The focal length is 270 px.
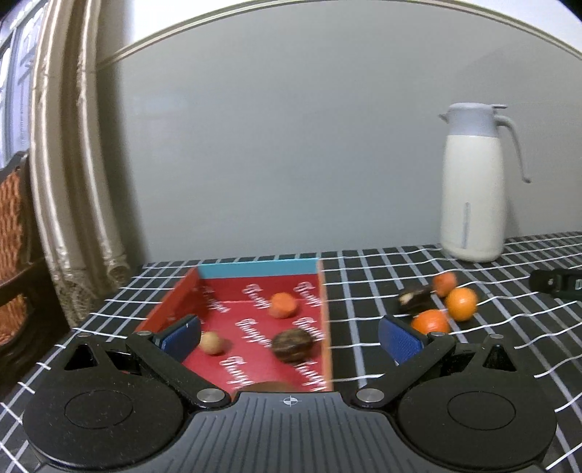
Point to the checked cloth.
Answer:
(363, 276)

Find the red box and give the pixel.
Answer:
(233, 327)

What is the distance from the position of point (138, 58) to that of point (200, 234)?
1.523 feet

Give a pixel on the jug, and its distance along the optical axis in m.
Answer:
(473,189), 0.342 m

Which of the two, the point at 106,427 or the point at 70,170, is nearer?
the point at 106,427

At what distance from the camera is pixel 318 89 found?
44.1 centimetres

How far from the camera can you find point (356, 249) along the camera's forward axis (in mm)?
532

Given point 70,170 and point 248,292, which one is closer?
point 248,292

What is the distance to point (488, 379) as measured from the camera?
0.182ft

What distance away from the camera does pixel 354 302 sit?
1.096 feet

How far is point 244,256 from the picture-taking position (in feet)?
1.874

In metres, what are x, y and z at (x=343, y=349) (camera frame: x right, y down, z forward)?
(0.053, 0.099, 0.253)

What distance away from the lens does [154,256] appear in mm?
608

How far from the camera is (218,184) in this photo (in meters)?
0.528

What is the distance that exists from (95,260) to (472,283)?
29.79 inches

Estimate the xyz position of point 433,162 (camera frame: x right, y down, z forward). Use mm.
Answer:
(277, -169, 455)

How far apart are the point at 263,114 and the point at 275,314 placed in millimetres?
372

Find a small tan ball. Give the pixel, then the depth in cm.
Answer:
(210, 342), 24.9 cm

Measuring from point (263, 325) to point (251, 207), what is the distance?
293 mm

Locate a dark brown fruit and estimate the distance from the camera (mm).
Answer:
[292,345], 228 mm

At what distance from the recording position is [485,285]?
30.8 cm

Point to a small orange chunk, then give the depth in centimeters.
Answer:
(445,284), 29.8 centimeters

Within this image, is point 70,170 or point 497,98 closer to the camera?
point 497,98
